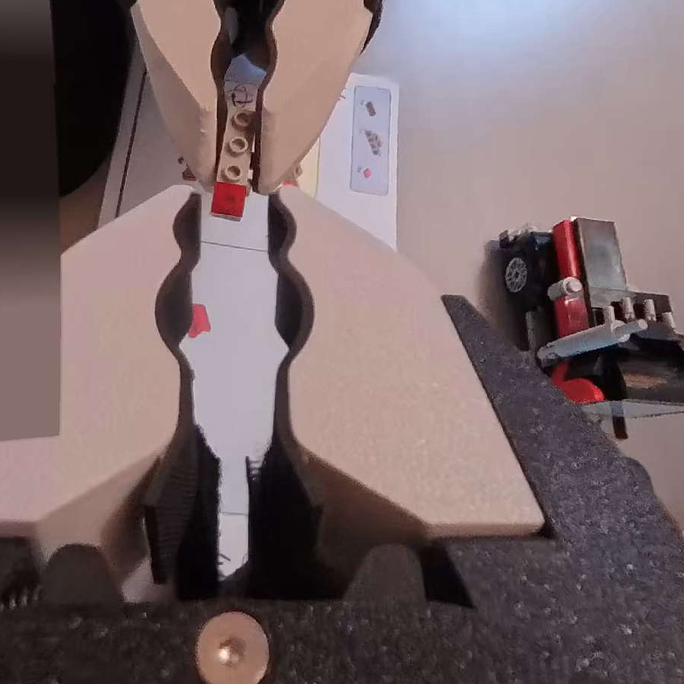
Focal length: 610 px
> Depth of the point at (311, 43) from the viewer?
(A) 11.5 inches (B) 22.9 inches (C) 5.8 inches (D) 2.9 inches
C
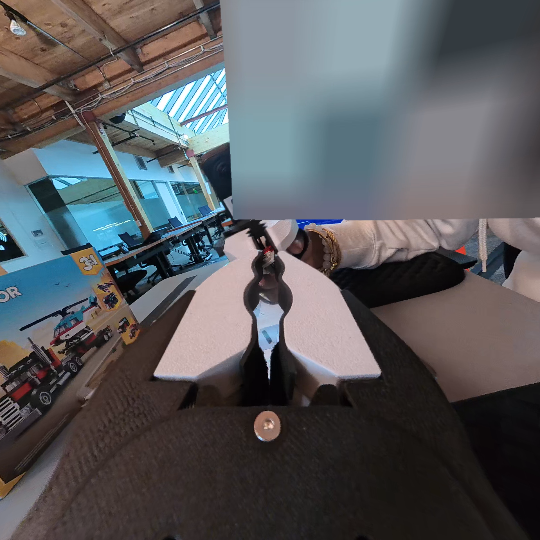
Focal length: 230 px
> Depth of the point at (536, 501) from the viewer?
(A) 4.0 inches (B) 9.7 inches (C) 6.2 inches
A
